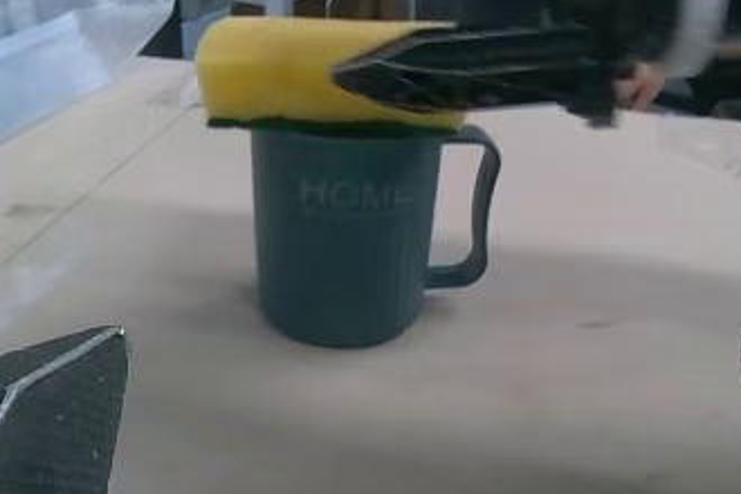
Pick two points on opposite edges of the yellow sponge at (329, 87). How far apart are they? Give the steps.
Physical span ≈ 3.5 cm
Edge pixels: (328, 125), (332, 20)
Apparent span = sqrt((332 - 328)^2 + (125 - 20)^2) = 105 px
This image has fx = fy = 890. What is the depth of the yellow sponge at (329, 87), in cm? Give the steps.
Depth = focal length * physical span / apparent span = 890 * 3.5 / 105 = 29.7 cm
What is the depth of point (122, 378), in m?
0.097
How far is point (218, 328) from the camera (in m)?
0.379
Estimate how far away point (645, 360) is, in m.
0.365
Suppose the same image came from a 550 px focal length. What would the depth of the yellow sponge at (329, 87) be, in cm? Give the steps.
Depth = focal length * physical span / apparent span = 550 * 3.5 / 105 = 18.3 cm
